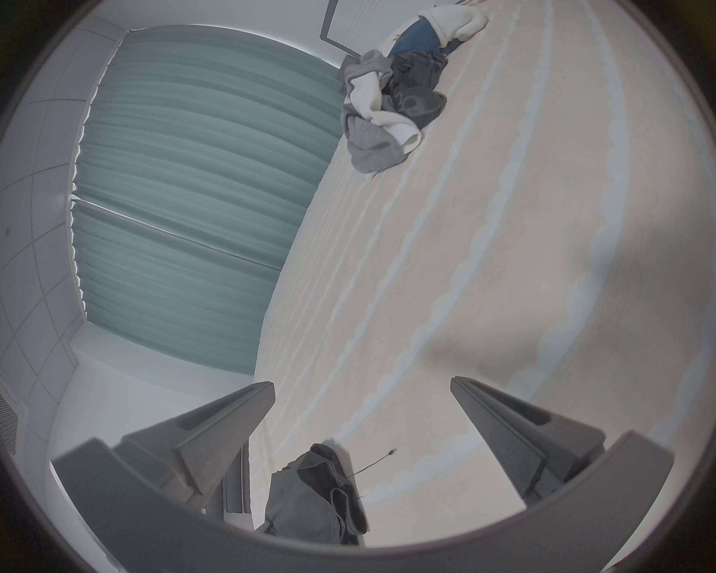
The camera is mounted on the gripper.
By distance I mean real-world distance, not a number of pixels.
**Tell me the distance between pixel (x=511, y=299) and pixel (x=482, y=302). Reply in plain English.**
Best guess: 1.9 cm.

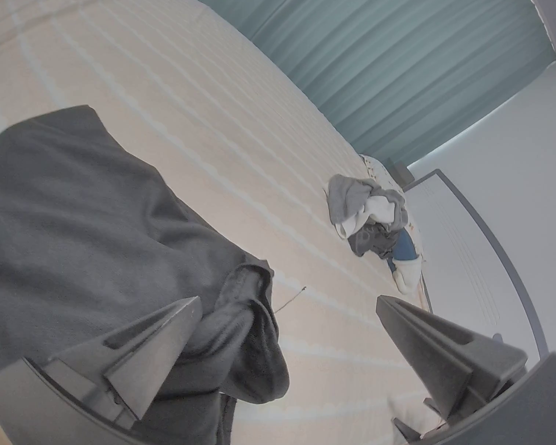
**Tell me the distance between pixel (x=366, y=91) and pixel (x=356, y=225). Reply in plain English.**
Best guess: 137.4 cm.

